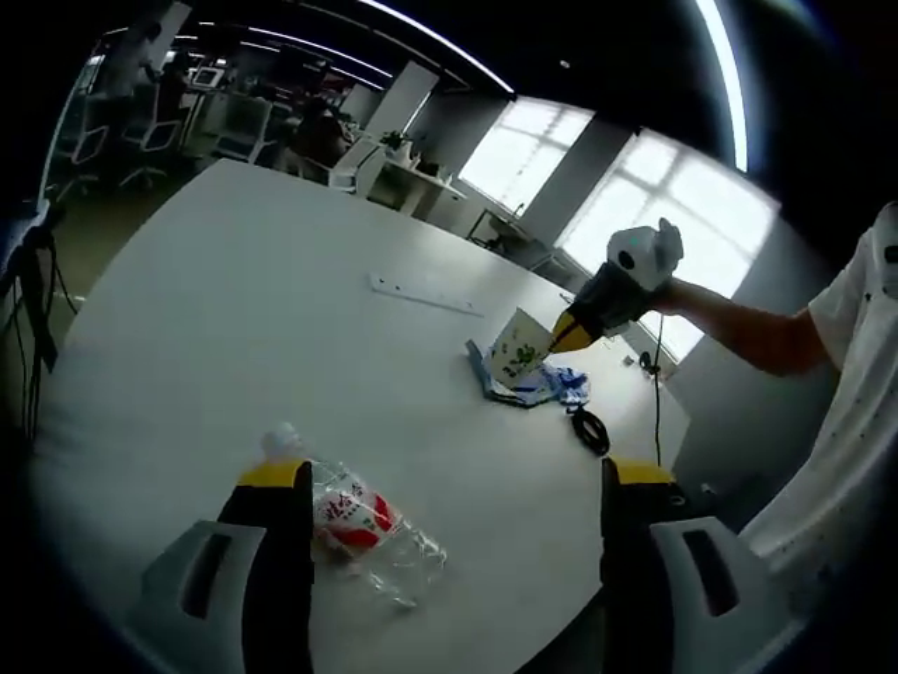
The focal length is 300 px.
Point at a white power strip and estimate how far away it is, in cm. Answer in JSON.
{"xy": [382, 284], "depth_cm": 53.5}
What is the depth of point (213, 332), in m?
0.241
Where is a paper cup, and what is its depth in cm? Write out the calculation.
Location: (519, 350)
Endpoints: (497, 381), (538, 322)
Apparent size = √((538 - 497)² + (381 - 322)²) = 72 px
Physical size ≈ 8.4 cm
Distance = focal length · physical size / apparent size = 300 · 8.4 / 72 = 35.0 cm
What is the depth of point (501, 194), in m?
3.702
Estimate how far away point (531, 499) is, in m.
0.321
